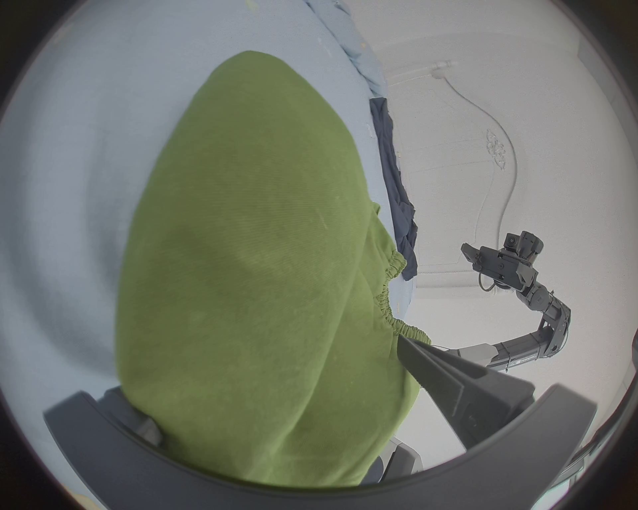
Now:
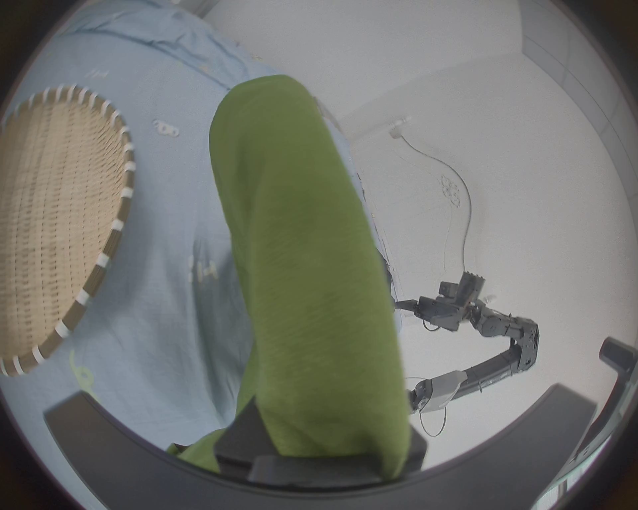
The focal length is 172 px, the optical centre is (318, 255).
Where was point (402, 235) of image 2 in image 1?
[432, 186]
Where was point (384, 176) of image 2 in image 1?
[418, 114]
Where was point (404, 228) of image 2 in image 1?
[436, 177]
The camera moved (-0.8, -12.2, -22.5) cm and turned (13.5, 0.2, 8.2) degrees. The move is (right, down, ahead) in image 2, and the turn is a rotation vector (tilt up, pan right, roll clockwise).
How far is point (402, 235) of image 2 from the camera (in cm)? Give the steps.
Same point in image 1: (432, 186)
Lens distortion: too large to triangulate
Depth by eye ~ 104.8 cm
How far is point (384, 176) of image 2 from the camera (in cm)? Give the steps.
Same point in image 1: (418, 114)
Lens distortion: too large to triangulate
Depth by eye ~ 113.9 cm
